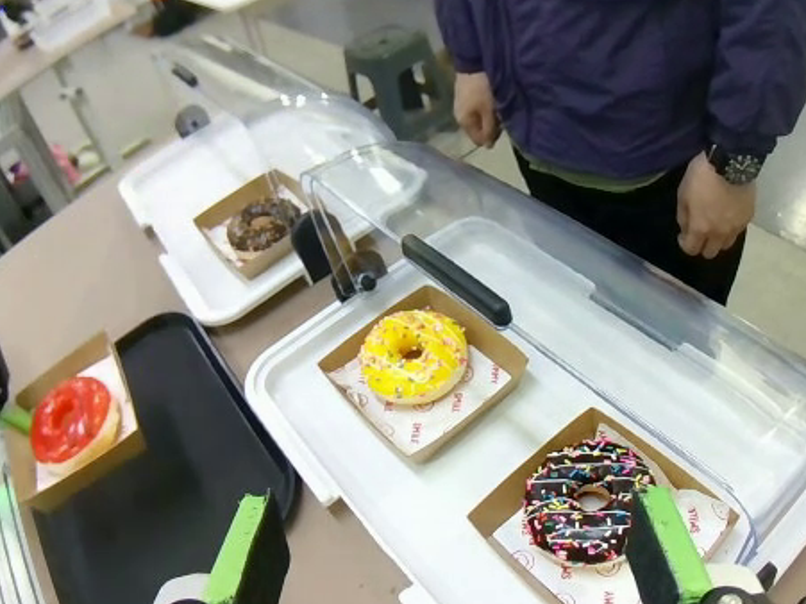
[request] If crop_x is updated from the yellow donut at column 415, row 351's center x to the red-glazed donut at column 77, row 413's center x, does the crop move toward the left or right? Return JSON.
[reply] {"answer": "left"}
[request] If the two vertical halves of the frame changed places, would the red-glazed donut at column 77, row 413 be found to the right of the centre line? Return JSON.
[reply] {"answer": "yes"}
[request] If the photo were flipped horizontally, which side would the black tray at column 149, row 524 be on, right or left? Return JSON.
[reply] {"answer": "right"}
